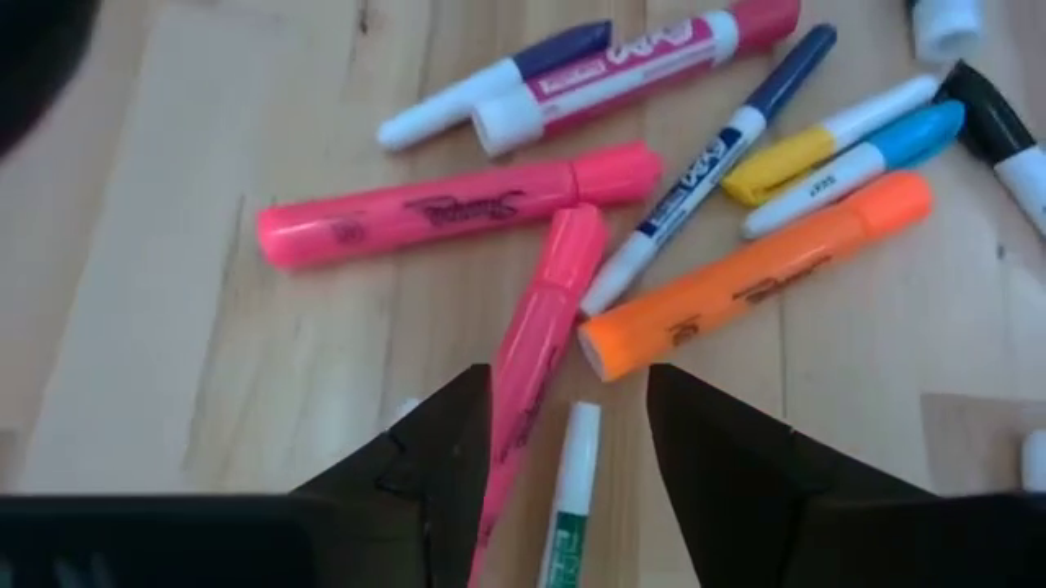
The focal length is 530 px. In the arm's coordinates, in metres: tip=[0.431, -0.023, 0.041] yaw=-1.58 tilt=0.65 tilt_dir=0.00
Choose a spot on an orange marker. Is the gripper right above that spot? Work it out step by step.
Orange marker: pixel (626, 337)
Going straight down, the gripper lands at: (564, 412)
Error right in the picture ≈ 0.018 m
Error up in the picture ≈ 0.019 m
Picture right, in the arm's axes = (cos(yaw), sin(yaw)) = (cos(-1.58), sin(-1.58)) = (-0.009, -1.000)
Picture up, in the arm's axes = (-sin(yaw), cos(yaw)) = (1.000, -0.009)
Move = error right * picture right + error up * picture up = 0.018 * (-0.009, -1.000) + 0.019 * (1.000, -0.009) = (0.019, -0.018) m
New position = tip + move = (0.431, -0.023) + (0.019, -0.018) = (0.450, -0.041) m
Distance to move = sqrt(0.019^2 + (-0.018)^2) = 0.026 m
Lined up (within 0.02 m)? 0.026 >= 0.02, so no
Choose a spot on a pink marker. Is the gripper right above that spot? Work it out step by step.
Pink marker: pixel (605, 80)
Going straight down, the gripper lands at: (564, 412)
Error right in the picture ≈ 0.015 m
Error up in the picture ≈ 0.103 m
Picture right, in the arm's axes = (cos(yaw), sin(yaw)) = (cos(-1.58), sin(-1.58)) = (-0.009, -1.000)
Picture up, in the arm's axes = (-sin(yaw), cos(yaw)) = (1.000, -0.009)
Move = error right * picture right + error up * picture up = 0.015 * (-0.009, -1.000) + 0.103 * (1.000, -0.009) = (0.103, -0.016) m
New position = tip + move = (0.431, -0.023) + (0.103, -0.016) = (0.534, -0.039) m
Distance to move = sqrt(0.103^2 + (-0.016)^2) = 0.104 m
Lined up (within 0.02 m)? 0.104 >= 0.02, so no
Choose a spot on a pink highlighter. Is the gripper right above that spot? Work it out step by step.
Pink highlighter: pixel (321, 231)
Going straight down, the gripper lands at: (564, 412)
Error right in the picture ≈ -0.070 m
Error up in the picture ≈ 0.050 m
Picture right, in the arm's axes = (cos(yaw), sin(yaw)) = (cos(-1.58), sin(-1.58)) = (-0.009, -1.000)
Picture up, in the arm's axes = (-sin(yaw), cos(yaw)) = (1.000, -0.009)
Move = error right * picture right + error up * picture up = -0.070 * (-0.009, -1.000) + 0.050 * (1.000, -0.009) = (0.051, 0.070) m
New position = tip + move = (0.431, -0.023) + (0.051, 0.070) = (0.482, 0.047) m
Distance to move = sqrt(0.051^2 + 0.070^2) = 0.087 m
Lined up (within 0.02 m)? 0.087 >= 0.02, so no
